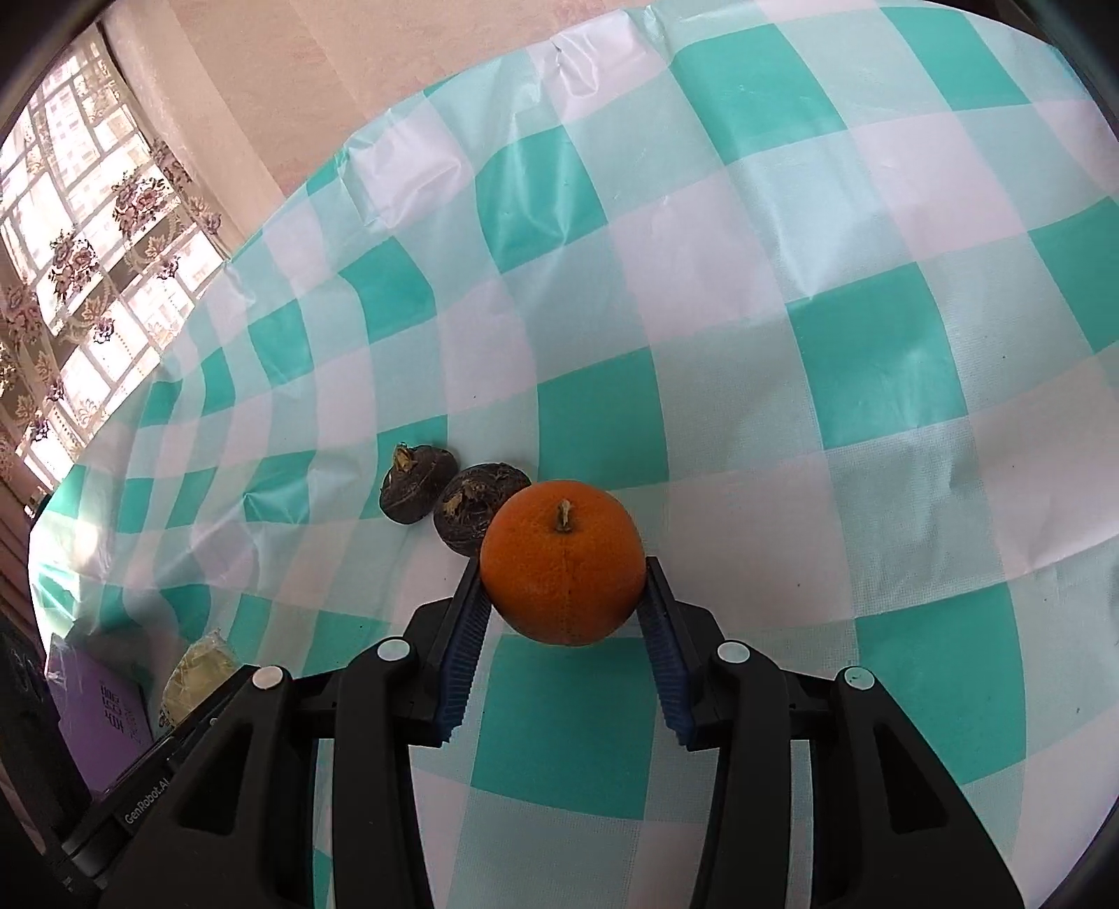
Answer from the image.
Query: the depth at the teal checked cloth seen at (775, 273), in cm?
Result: About 13.2 cm
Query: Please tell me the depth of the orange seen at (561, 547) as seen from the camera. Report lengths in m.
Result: About 0.097 m
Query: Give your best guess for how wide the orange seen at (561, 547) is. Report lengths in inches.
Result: About 1.6 in
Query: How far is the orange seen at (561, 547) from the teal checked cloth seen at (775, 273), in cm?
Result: About 12.3 cm
